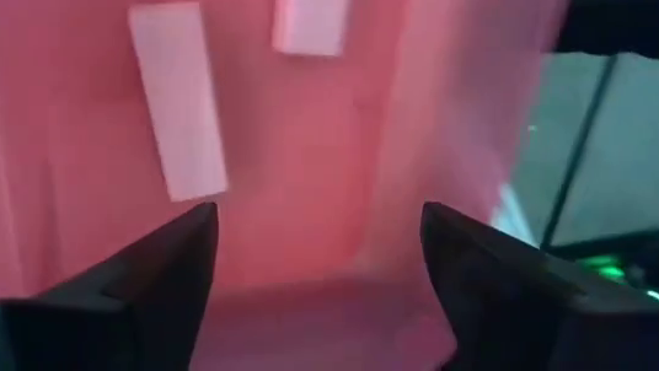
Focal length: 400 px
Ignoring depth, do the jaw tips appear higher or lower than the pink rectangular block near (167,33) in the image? Lower
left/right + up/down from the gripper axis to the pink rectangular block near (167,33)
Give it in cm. Left: 5.3 cm / up: 4.7 cm
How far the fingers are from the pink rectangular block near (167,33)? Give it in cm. Roughly 8.8 cm
